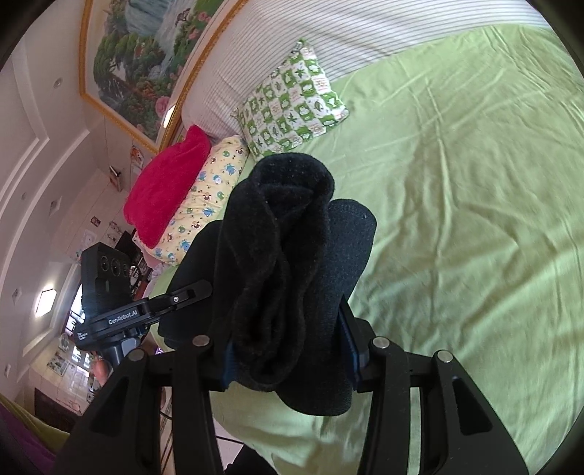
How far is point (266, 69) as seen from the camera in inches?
18.42

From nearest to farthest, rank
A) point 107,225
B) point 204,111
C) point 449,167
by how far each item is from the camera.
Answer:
point 449,167
point 204,111
point 107,225

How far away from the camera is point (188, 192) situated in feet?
2.299

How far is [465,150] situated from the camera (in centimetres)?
18.0

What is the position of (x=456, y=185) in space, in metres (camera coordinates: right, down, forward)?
(0.168, -0.056, 0.177)

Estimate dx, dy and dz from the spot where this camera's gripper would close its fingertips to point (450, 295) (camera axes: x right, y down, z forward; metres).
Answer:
(0.119, 0.004, 0.003)

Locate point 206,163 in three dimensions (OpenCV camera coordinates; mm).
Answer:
(-294, -273, 719)

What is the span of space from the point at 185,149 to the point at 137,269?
8.090 ft

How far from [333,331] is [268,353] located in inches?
1.28

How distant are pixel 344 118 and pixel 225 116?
44.1cm

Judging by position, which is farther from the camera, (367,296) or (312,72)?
(312,72)

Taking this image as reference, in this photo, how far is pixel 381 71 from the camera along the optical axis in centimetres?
34.7

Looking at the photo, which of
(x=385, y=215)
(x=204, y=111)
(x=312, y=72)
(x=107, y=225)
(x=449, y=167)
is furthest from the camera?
(x=107, y=225)

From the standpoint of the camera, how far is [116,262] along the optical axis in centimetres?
21.8

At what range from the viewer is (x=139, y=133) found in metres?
1.237

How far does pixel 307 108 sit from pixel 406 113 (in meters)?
0.233

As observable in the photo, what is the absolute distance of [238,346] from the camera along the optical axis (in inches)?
3.41

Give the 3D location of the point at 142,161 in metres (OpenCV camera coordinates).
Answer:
(-1.319, -0.712, 1.594)

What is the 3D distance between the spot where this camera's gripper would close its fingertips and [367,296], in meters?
0.115

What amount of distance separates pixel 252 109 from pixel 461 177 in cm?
56.3

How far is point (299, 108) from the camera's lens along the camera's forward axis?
17.98 inches

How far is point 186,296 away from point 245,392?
6.07 inches

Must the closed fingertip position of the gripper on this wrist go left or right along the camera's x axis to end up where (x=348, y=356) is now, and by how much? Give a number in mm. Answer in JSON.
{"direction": "right", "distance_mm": 22}

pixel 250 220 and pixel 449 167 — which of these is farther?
pixel 449 167

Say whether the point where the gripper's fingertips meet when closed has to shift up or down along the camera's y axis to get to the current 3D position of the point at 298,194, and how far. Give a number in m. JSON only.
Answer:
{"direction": "up", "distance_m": 0.061}

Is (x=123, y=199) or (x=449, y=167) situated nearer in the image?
(x=449, y=167)

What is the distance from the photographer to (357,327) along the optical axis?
9.0 cm
